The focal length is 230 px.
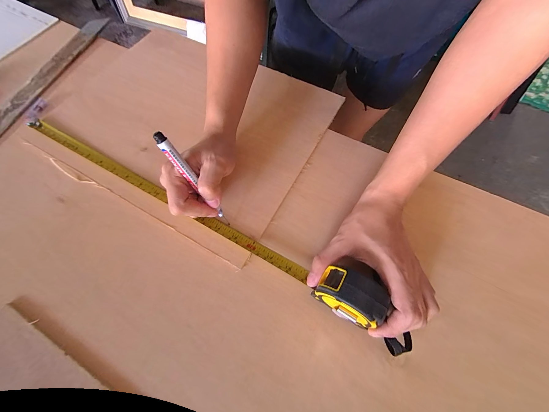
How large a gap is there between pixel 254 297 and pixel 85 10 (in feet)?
8.802

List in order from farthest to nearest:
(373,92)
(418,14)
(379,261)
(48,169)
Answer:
(373,92) → (48,169) → (418,14) → (379,261)

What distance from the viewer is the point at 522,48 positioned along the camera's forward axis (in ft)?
0.683

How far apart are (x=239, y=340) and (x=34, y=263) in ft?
0.888

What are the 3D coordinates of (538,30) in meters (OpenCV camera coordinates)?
(0.226, -0.150, 0.201)

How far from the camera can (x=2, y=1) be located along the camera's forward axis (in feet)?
1.667

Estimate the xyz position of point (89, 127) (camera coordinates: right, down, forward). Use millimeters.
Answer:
(-294, -124, 372)

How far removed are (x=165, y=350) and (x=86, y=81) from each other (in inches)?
18.24

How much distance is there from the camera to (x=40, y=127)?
366 mm

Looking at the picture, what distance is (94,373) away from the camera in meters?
0.240

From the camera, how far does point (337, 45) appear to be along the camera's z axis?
43.7cm

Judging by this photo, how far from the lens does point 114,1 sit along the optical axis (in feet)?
5.290

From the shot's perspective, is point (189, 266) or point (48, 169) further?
point (48, 169)

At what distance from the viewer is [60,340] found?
251mm

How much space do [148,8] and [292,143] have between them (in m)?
2.110

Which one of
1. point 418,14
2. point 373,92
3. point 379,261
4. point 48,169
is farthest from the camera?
point 373,92

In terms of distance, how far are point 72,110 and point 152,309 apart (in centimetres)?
35.9

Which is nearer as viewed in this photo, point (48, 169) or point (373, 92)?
point (48, 169)

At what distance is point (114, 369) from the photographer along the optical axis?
0.240 m

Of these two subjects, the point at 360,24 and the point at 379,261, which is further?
the point at 360,24

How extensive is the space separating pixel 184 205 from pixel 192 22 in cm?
181.2

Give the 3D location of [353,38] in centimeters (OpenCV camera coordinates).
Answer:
(10.8, -22.7, 31.8)

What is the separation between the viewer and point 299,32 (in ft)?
1.468
